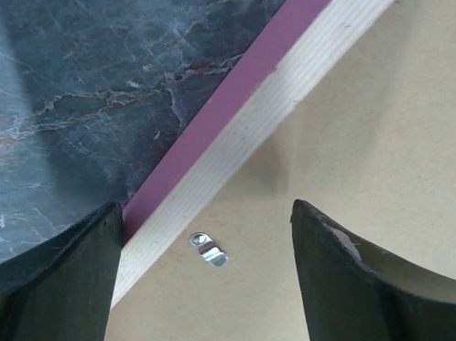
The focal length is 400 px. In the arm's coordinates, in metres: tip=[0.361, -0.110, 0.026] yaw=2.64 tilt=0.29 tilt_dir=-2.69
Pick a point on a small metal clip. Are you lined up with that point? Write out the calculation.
Small metal clip: pixel (211, 253)
Where the gripper would land: (206, 208)
Gap right in the image ~ 0.004 m
Gap up in the image ~ -0.041 m
Image right, in the arm's axes = (cos(yaw), sin(yaw)) = (cos(2.64), sin(2.64)) = (-0.877, 0.481)
Image up, in the arm's axes = (-sin(yaw), cos(yaw)) = (-0.481, -0.877)
Move = gap right * image right + gap up * image up = 0.004 * (-0.877, 0.481) + (-0.041) * (-0.481, -0.877) = (0.016, 0.038) m
Goal = tip + move = (0.361, -0.110) + (0.016, 0.038) = (0.377, -0.072) m
Distance to move = sqrt(0.016**2 + 0.038**2) = 0.041 m
Lined up (within 0.02 m)? 0.041 >= 0.02, so no
